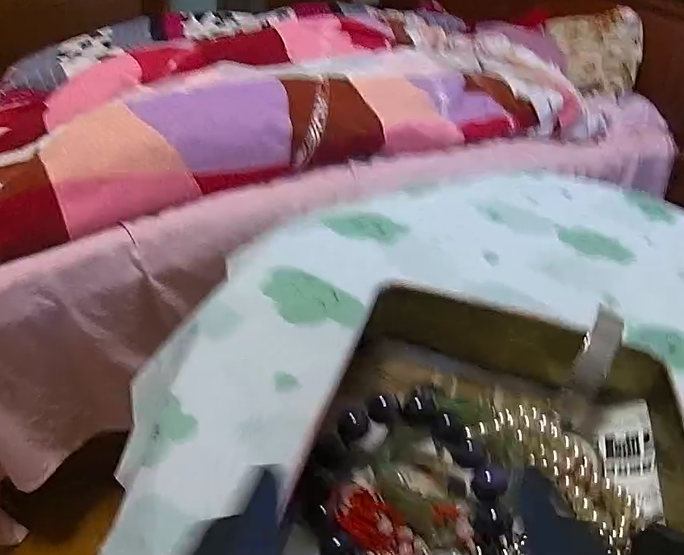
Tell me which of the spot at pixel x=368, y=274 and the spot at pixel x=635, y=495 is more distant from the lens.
My answer is the spot at pixel x=368, y=274.
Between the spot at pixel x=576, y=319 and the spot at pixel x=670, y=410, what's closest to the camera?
The spot at pixel x=670, y=410 sits closer.
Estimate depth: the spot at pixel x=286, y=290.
The camera is 29.4 centimeters from the spot at pixel x=286, y=290.
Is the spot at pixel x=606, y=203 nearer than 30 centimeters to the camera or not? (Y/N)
N.
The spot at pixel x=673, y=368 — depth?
Its depth is about 26.0 centimeters.
